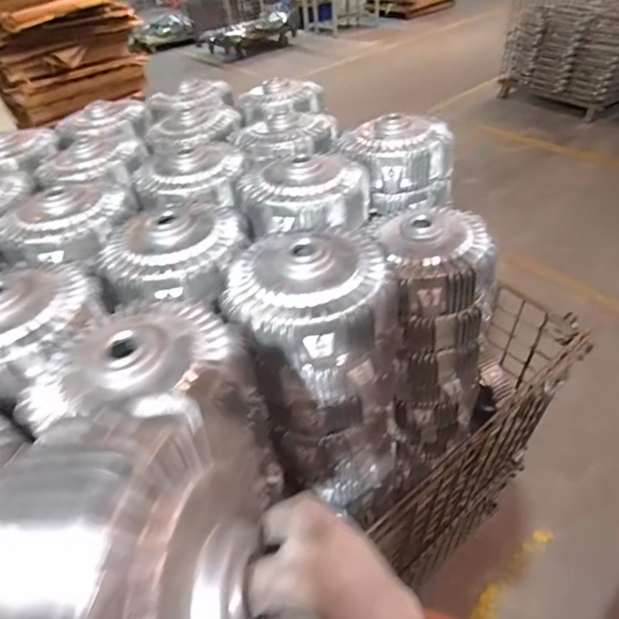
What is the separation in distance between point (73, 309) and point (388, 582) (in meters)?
0.41

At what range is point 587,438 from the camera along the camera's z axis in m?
1.37

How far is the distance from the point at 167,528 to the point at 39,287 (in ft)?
1.28

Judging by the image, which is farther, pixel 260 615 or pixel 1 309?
pixel 1 309

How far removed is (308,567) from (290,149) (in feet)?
2.11

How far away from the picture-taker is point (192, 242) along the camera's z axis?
20.79 inches

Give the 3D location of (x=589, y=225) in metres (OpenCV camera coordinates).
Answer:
(1.495, -0.447, 2.268)

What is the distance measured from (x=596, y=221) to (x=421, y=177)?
211.5 cm

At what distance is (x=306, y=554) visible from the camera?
22.5cm

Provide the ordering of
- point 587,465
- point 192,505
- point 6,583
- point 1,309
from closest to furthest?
point 6,583
point 192,505
point 1,309
point 587,465

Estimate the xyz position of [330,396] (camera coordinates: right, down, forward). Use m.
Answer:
(0.024, 0.099, 0.481)

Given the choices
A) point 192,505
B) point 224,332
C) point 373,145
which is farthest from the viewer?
point 373,145

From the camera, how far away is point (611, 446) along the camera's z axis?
51.98 inches

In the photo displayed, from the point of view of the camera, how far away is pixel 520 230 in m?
2.44

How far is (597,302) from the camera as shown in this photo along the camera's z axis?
2012mm

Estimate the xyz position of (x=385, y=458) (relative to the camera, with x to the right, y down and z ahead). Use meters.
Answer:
(0.115, 0.225, 0.643)

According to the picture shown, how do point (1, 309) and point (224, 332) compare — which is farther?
point (1, 309)

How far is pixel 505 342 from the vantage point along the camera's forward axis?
86.2cm

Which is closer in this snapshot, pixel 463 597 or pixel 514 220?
pixel 463 597

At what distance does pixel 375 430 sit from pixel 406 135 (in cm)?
44.9

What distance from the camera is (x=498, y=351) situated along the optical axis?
87.6 cm

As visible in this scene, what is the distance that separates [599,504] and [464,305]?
115.5 centimetres

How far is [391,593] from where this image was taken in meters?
0.24
